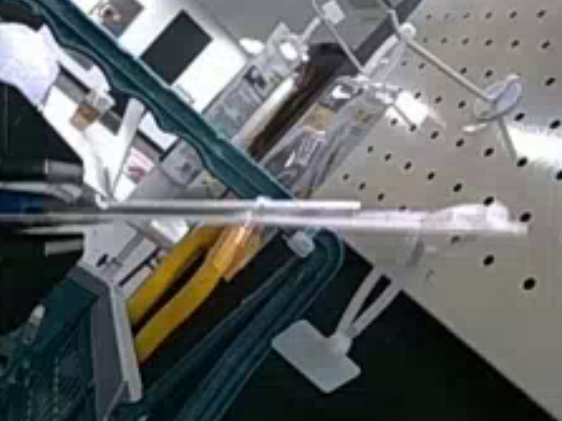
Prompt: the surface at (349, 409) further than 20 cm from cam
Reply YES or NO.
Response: YES

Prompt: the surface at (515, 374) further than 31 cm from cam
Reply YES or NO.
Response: NO

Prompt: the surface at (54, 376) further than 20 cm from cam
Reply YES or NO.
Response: YES

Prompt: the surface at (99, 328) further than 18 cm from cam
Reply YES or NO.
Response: YES

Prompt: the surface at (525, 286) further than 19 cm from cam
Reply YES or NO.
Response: YES

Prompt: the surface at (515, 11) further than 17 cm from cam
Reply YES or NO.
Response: YES

